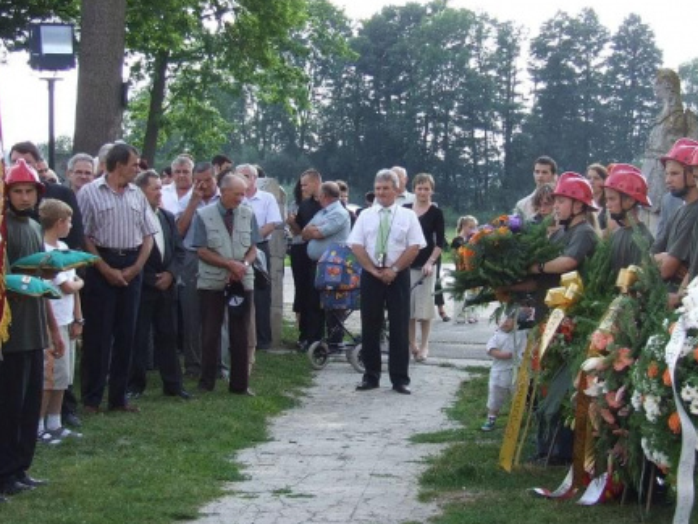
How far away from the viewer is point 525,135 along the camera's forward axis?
247 feet

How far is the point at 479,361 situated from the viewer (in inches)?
670

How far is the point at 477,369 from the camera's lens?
16068mm

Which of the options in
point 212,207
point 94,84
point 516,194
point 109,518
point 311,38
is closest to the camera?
point 109,518

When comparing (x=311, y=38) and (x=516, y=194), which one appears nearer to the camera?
(x=311, y=38)

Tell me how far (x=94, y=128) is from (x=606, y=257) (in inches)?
379

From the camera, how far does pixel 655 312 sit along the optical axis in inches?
300

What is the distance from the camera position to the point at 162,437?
428 inches

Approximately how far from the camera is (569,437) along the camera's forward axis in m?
9.79

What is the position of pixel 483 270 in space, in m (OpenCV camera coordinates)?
(0.97, 0.06, 9.77)

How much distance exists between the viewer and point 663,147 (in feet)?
53.9

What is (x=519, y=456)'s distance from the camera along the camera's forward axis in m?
9.80

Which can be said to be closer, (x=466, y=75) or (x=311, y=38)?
(x=311, y=38)

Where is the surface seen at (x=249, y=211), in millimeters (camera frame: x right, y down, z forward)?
(-971, -498, 13422)

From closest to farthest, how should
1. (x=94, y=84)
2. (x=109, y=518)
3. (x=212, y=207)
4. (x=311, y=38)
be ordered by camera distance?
1. (x=109, y=518)
2. (x=212, y=207)
3. (x=94, y=84)
4. (x=311, y=38)

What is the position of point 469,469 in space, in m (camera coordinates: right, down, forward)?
(0.84, 1.45, 9.50)

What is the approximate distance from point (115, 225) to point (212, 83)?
29.2 m

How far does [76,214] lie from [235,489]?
10.2ft

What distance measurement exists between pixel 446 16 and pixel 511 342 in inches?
2746

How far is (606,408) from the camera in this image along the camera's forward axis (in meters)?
7.78

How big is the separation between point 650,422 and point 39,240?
422 cm

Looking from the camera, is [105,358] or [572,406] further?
[105,358]

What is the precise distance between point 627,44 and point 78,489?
234ft
